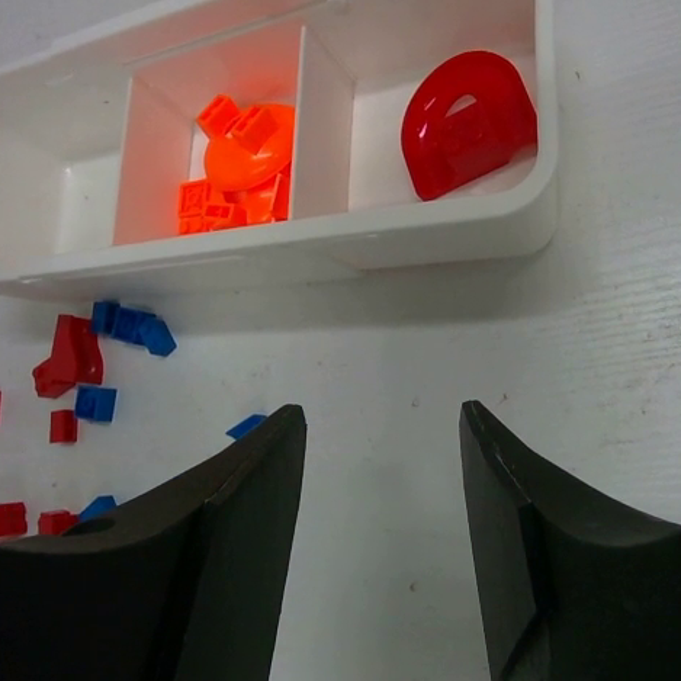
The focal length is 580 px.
If the hand keeps moving straight where it points, how far until the fingertips are level with the blue brick @ (95,405) in inches?
Answer:
roughly 3 inches
Which way should I jog the tool to line it up with the blue brick @ (95,405), left or right?
Answer:
left
